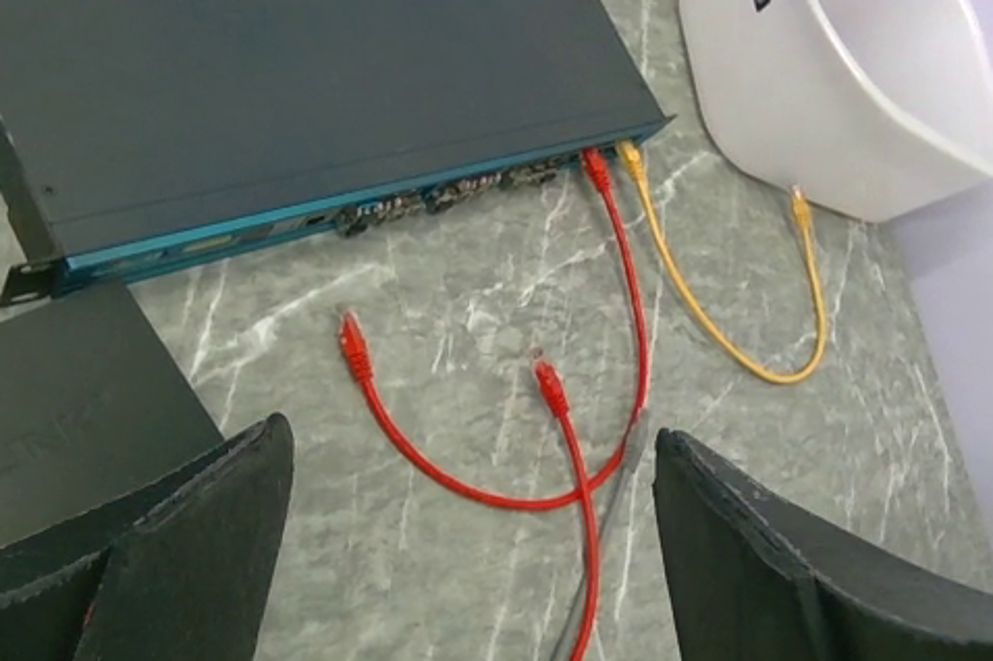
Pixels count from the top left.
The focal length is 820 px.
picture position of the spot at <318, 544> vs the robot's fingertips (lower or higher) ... lower
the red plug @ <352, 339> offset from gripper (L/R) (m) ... 0.076 left
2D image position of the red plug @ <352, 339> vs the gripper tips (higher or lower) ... higher
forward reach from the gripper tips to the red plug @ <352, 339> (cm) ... 19.2
